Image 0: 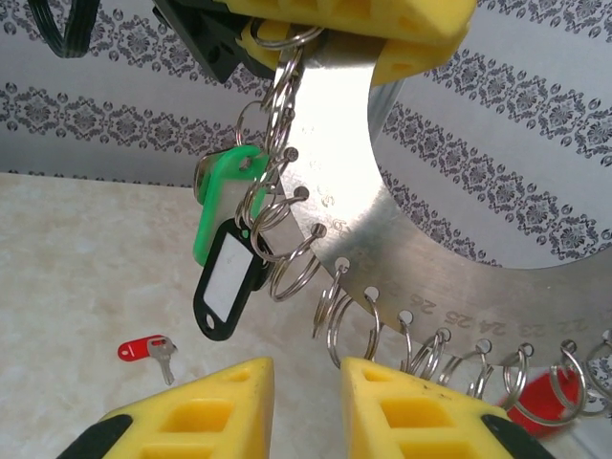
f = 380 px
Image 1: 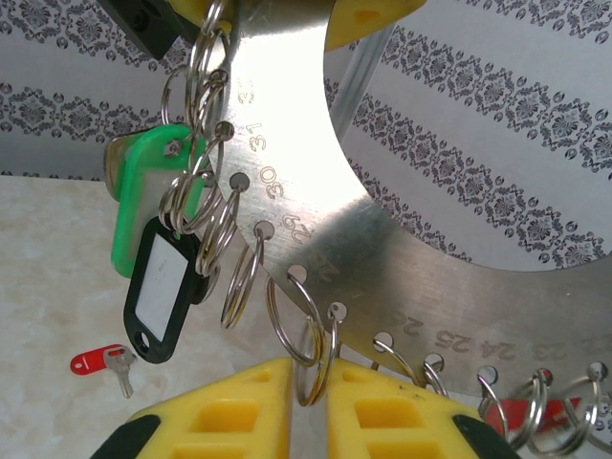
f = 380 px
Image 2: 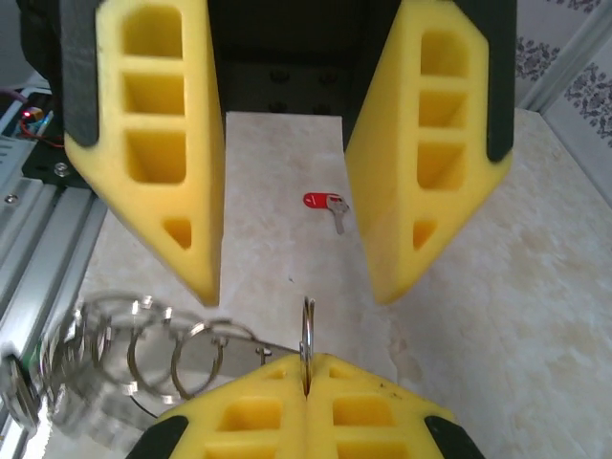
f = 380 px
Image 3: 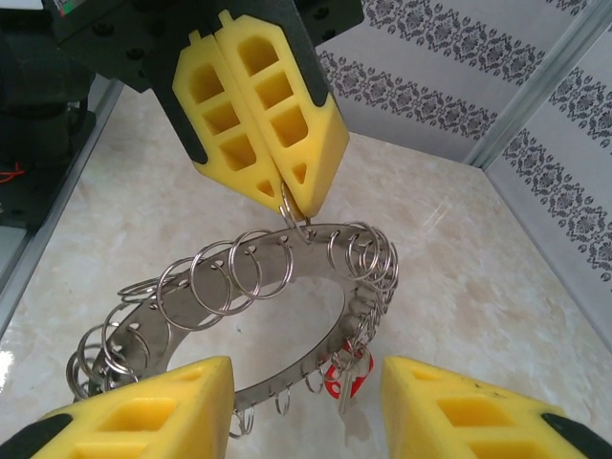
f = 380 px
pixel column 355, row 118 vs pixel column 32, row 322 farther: Pixel column 355, row 118
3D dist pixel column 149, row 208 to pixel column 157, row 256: 6.7 cm
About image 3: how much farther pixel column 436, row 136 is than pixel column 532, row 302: 27.6 cm
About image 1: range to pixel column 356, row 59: 75.6 cm
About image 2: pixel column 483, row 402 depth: 32.9 cm
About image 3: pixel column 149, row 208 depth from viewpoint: 40.7 cm
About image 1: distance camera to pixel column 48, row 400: 30.3 cm
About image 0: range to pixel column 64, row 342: 34.6 cm
